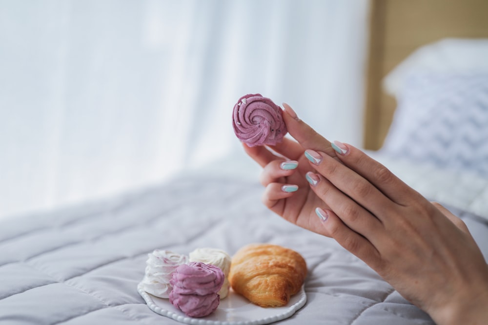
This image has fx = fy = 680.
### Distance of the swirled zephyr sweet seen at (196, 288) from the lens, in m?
0.688m.

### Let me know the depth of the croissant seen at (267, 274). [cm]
75.7cm.

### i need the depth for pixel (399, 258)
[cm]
71.0cm.

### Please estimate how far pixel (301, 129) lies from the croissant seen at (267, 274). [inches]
6.5in.

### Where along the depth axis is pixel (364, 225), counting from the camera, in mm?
720mm.

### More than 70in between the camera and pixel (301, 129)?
No.

